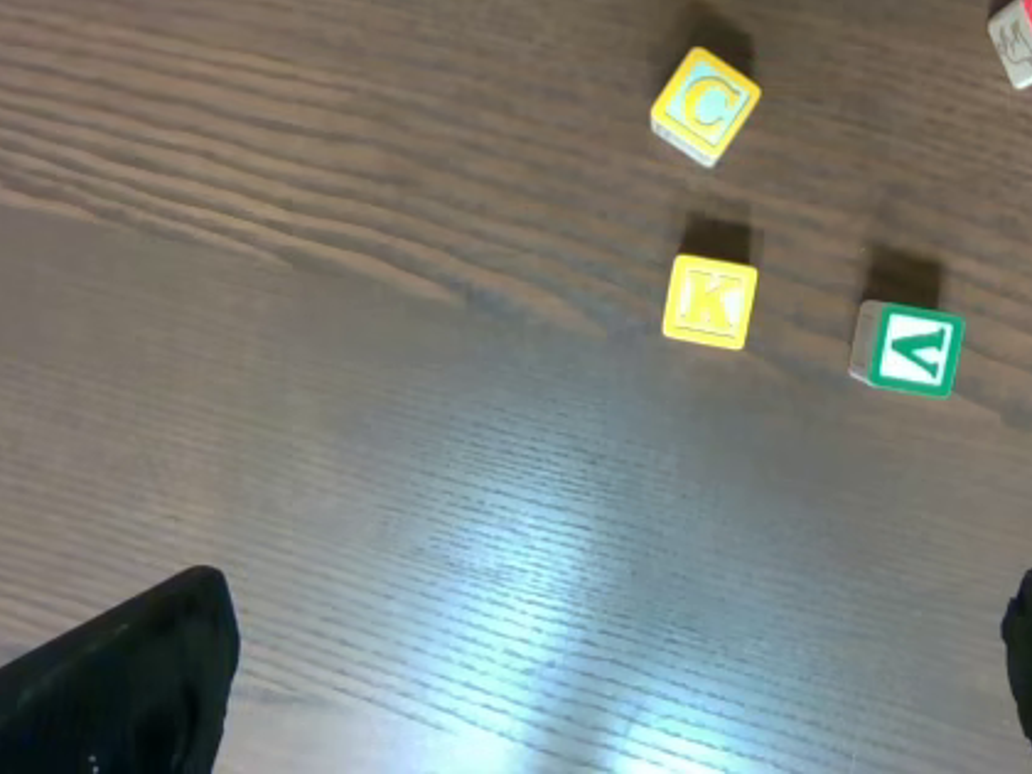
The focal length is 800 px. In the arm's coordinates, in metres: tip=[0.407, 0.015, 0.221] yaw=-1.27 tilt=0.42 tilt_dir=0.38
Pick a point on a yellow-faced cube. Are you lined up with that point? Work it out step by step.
Yellow-faced cube: at (701, 109)
Where the gripper would land: (630, 393)
Offset right in the picture: about 0.025 m
Offset up in the picture: about 0.106 m
Picture right, in the arm's axes = (cos(yaw), sin(yaw)) = (cos(-1.27), sin(-1.27)) = (0.296, -0.955)
Picture up, in the arm's axes = (-sin(yaw), cos(yaw)) = (0.955, 0.296)
Move = offset right * picture right + offset up * picture up = 0.025 * (0.296, -0.955) + 0.106 * (0.955, 0.296) = (0.109, 0.008) m
New position = tip + move = (0.407, 0.015) + (0.109, 0.008) = (0.516, 0.023) m
Length of the move = sqrt(0.109^2 + 0.008^2) = 0.109 m
Lined up (within 0.02 m)? 0.109 >= 0.02, so no
